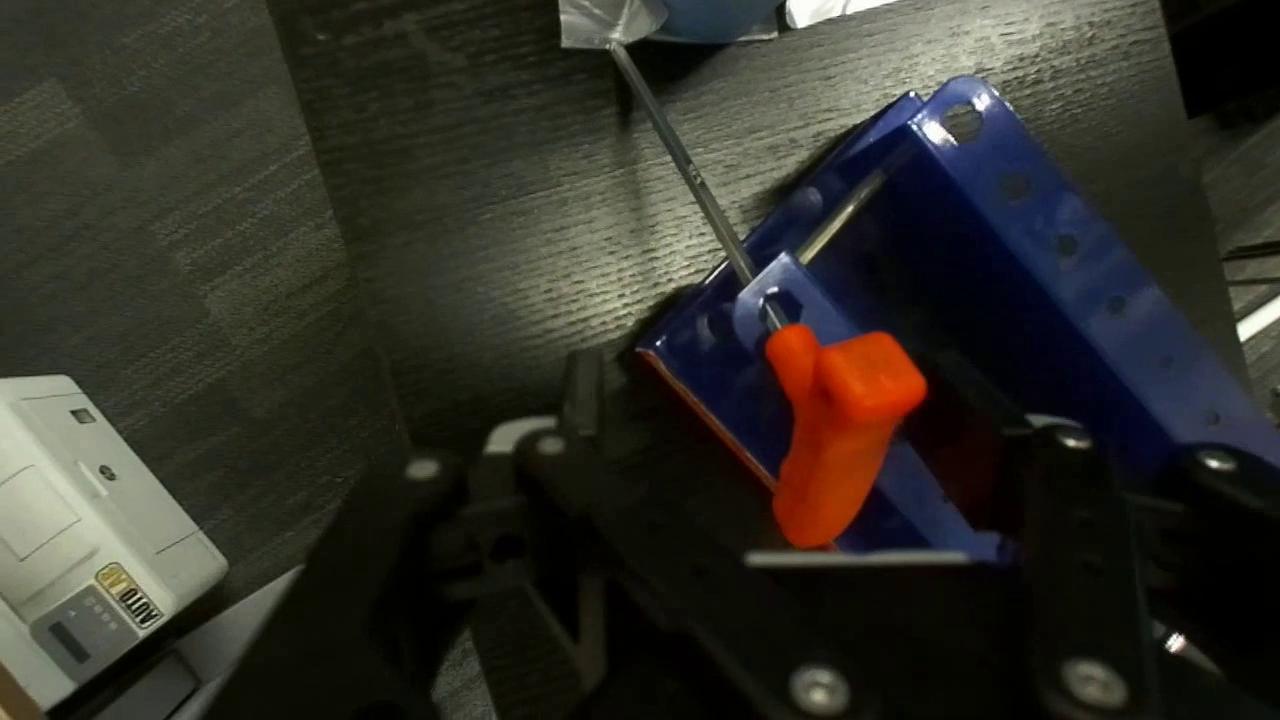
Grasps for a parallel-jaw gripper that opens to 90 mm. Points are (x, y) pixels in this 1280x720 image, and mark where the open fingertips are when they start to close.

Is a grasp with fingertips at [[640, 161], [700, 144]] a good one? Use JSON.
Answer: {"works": true}

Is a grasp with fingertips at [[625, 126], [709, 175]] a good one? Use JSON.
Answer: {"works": false, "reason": "slips"}

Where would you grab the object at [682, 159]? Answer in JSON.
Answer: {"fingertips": [[630, 163], [709, 140]]}

